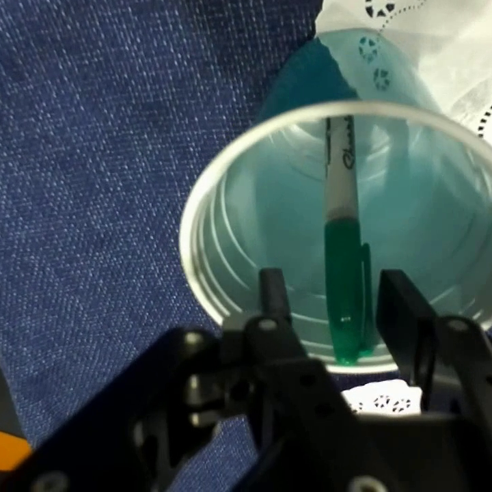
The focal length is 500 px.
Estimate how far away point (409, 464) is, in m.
0.084
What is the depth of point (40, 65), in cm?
24.4
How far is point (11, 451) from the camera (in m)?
1.769
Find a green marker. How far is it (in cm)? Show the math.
Location: (344, 288)
Opposite edges: (324, 241), (360, 240)
Span in the image = sqrt((360 - 324)**2 + (241 - 240)**2) = 36 px
Physical span ~ 1.2 cm
Depth = focal length * physical span / span in the image = 500 * 1.2 / 36 = 16.7 cm
